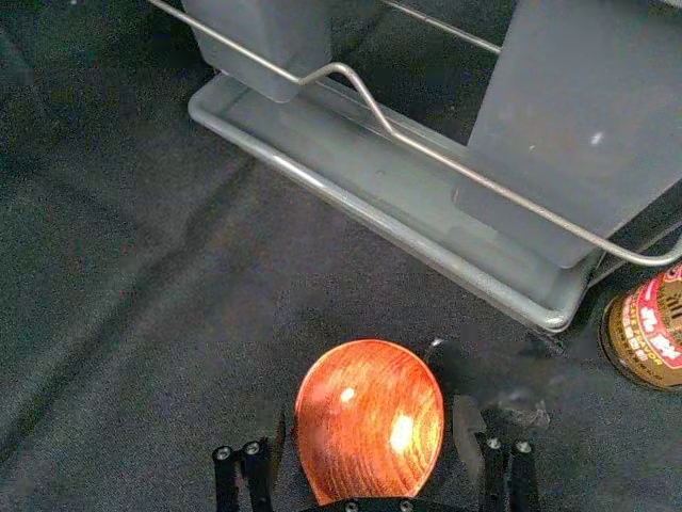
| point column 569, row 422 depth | 19.4cm |
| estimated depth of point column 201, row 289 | 22.7cm |
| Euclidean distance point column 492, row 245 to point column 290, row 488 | 15.2cm |
